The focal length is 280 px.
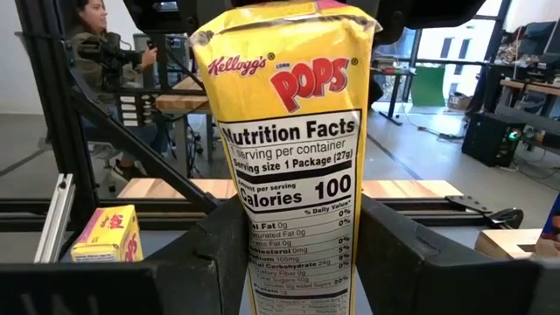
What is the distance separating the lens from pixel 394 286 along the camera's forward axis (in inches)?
2.81

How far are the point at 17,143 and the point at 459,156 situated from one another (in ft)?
15.232

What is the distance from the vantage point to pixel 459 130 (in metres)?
3.817

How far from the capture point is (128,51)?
60.20 inches

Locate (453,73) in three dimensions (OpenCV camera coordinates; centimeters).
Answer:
(283.3, -134.3, 451.7)

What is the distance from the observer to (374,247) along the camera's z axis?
0.081m

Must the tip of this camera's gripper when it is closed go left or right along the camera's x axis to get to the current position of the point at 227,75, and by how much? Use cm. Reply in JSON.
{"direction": "left", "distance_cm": 2.2}

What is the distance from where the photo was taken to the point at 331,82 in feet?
0.220

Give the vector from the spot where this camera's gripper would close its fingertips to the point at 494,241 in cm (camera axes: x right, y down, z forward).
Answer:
(17.1, 5.2, 12.5)

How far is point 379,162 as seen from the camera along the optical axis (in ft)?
9.683

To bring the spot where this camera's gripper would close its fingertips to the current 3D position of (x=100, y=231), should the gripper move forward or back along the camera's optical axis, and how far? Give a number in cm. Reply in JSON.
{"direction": "forward", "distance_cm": 17.6}

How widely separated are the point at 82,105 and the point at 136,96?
46.72 inches

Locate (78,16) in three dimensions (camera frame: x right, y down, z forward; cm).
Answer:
(-97.9, -69.1, 138.1)

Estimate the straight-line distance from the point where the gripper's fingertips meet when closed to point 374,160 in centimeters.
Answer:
305.6

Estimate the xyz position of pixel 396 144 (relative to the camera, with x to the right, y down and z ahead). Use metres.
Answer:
(1.452, -0.145, 3.441)

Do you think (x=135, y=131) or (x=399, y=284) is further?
(x=135, y=131)

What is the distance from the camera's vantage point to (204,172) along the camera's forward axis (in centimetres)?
235.1

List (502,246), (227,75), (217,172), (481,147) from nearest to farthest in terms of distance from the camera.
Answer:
(227,75)
(502,246)
(217,172)
(481,147)

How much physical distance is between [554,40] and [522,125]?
116.6 cm

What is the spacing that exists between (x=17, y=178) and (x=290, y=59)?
300.3cm

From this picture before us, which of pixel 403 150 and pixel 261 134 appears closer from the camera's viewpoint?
pixel 261 134

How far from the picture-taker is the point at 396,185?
0.661 m

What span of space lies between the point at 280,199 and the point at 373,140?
12.133 feet

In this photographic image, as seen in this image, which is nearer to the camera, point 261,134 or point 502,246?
point 261,134

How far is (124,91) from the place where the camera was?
1.451 meters

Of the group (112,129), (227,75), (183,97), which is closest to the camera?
(227,75)

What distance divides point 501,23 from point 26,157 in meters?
5.924
